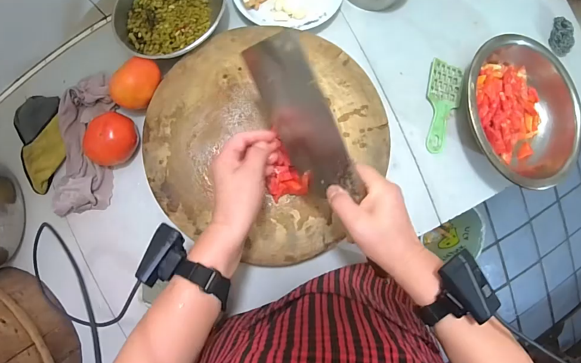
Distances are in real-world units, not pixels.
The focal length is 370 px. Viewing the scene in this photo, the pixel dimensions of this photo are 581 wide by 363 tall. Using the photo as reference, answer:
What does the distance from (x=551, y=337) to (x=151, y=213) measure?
76.29 inches

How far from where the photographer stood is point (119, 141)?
1.736 ft

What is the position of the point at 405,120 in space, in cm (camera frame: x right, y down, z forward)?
(19.6, -10.8, 60.6)

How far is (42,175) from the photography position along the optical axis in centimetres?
54.9

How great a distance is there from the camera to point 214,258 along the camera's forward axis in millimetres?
371

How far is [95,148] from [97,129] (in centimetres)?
3.1

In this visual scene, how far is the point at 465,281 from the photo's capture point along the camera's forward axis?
0.989 ft

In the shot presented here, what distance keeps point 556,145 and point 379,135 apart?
1.333ft

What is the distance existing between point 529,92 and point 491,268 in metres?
1.047

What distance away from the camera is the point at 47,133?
1.810 feet

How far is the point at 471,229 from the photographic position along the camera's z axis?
116.6 centimetres

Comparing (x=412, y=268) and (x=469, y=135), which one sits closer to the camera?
(x=412, y=268)

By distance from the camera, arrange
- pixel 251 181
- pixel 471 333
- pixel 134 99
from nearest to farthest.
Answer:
1. pixel 471 333
2. pixel 251 181
3. pixel 134 99

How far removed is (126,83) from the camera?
0.503m

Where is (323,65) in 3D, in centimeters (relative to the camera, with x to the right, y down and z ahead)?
(4.9, -18.0, 54.7)

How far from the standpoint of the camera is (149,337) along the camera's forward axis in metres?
0.324

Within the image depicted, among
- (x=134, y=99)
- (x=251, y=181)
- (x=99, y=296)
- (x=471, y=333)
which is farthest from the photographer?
(x=99, y=296)

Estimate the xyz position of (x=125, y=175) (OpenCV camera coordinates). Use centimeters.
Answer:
(-28.2, -1.7, 58.6)

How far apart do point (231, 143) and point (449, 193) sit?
39.5 centimetres

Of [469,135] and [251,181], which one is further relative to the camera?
[469,135]

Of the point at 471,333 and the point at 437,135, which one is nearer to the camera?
the point at 471,333

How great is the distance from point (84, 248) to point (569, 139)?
97.0 cm

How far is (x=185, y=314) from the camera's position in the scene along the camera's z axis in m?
0.345
